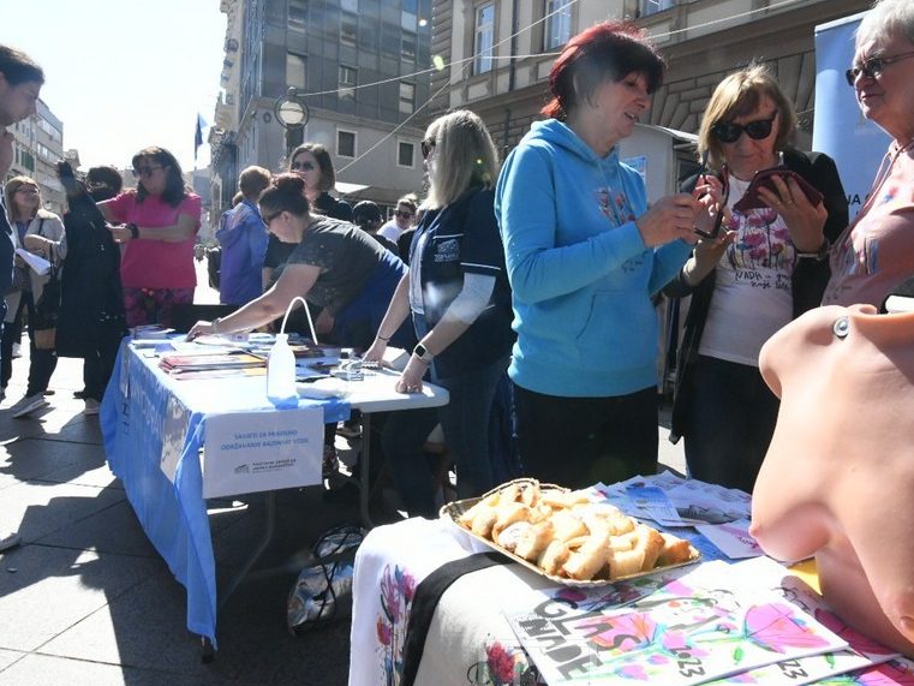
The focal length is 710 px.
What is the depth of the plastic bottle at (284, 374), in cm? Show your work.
Opposite edges: (282, 333), (282, 406)
Actual span: about 22.6 cm
Span in pixels = 406 - 333 = 73 px
Distance from the camera = focal length * actual span / span in pixels = 710 * 22.6 / 73 = 219.8 cm
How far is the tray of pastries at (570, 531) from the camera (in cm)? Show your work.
Opposite edges: (443, 510), (698, 559)
Actual span: about 34.7 cm
Span in pixels = sqrt((698 - 443)^2 + (559 - 510)^2) = 260 px
Distance from the camera = focal length * actual span / span in pixels = 710 * 34.7 / 260 = 94.8 cm
